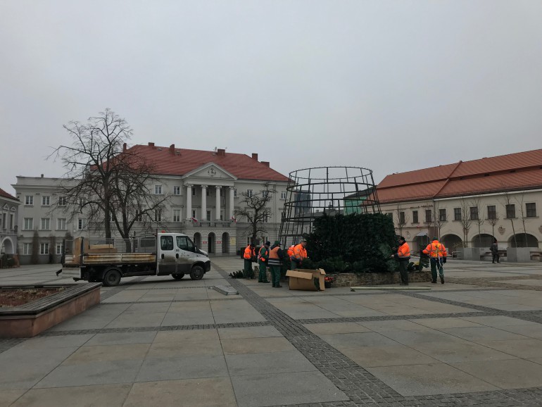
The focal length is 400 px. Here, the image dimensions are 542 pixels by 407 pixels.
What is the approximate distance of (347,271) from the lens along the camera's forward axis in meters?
15.6

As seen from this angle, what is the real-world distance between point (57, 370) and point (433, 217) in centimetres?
6136

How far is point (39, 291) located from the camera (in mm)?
10375

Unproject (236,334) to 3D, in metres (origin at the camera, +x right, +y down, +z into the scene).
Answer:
(-0.64, 2.41, 7.47)

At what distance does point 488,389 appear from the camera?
453 cm

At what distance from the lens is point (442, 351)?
6.04m

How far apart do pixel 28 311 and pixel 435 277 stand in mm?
13895

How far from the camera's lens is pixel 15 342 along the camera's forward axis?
23.0ft

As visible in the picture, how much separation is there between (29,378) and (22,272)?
127ft

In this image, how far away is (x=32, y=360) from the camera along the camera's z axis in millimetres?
5922

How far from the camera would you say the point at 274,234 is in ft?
250

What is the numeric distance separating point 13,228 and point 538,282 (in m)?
63.5

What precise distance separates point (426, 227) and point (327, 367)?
60.7 metres

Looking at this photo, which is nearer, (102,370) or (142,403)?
(142,403)

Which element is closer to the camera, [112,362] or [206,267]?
[112,362]

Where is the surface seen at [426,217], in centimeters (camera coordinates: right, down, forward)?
(2375, 210, 6191)

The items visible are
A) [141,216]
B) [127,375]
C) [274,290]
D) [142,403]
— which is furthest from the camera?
[141,216]

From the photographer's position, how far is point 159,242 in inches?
756

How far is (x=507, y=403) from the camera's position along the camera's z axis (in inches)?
163

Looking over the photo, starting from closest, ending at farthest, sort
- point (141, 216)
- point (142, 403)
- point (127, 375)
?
point (142, 403) → point (127, 375) → point (141, 216)

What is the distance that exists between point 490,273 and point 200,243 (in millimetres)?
54734

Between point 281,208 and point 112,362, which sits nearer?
point 112,362

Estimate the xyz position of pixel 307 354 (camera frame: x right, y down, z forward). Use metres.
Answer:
(0.55, 2.25, 6.04)
